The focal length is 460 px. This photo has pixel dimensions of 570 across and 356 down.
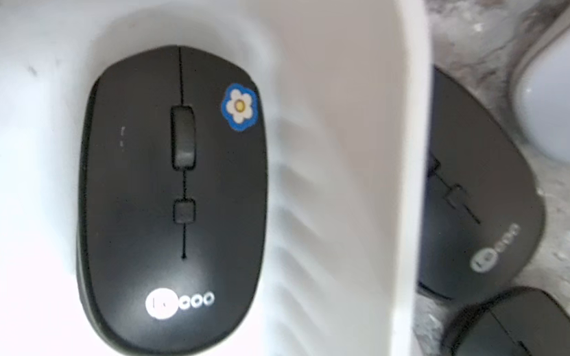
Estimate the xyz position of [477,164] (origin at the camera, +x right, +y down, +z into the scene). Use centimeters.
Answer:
(6.2, -0.5, 17.6)

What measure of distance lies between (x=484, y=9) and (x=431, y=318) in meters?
0.125

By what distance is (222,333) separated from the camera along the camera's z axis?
0.483 feet

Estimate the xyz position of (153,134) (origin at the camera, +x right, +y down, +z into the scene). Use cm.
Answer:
(-3.7, -1.1, 12.3)

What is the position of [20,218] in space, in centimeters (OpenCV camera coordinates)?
(-8.5, 1.3, 13.6)

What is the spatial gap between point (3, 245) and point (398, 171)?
120 millimetres

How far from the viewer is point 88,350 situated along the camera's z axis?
0.533 feet

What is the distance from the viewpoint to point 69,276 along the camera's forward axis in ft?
0.491

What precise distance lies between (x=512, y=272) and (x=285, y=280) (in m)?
0.082

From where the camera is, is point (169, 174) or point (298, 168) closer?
point (169, 174)

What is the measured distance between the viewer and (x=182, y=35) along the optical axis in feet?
0.452

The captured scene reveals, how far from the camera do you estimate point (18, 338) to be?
0.150 m

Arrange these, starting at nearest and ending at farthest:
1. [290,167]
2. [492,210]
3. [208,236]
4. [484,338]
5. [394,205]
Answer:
[394,205] < [208,236] < [290,167] < [492,210] < [484,338]

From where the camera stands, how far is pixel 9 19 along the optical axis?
115 millimetres

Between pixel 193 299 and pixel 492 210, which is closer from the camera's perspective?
pixel 193 299

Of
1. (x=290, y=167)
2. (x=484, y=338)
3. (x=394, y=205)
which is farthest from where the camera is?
(x=484, y=338)

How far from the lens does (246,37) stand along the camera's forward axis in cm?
14.7

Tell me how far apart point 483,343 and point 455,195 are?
0.270 feet

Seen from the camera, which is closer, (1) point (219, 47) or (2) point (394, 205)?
(2) point (394, 205)

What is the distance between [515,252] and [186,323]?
12.0 cm

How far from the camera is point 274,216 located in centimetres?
17.1

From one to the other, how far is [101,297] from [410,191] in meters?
0.086

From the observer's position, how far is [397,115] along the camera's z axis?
0.106m
